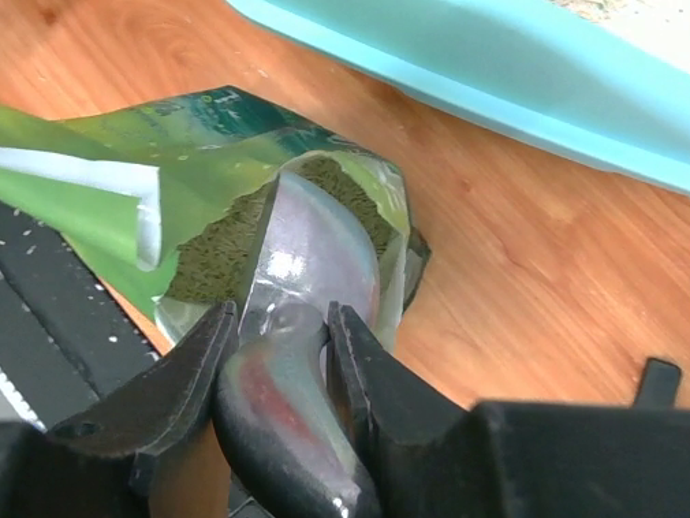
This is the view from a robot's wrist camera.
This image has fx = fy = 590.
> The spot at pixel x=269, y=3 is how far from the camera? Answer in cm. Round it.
Its depth is about 35cm.
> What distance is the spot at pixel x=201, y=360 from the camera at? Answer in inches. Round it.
About 4in from the camera.
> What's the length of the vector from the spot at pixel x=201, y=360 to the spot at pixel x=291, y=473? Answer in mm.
It's about 29mm.
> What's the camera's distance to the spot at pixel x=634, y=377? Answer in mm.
It's roughly 426mm from the lens.
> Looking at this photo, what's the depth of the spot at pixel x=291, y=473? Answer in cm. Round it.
It's roughly 8cm from the lens.
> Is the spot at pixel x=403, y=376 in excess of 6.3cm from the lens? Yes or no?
yes
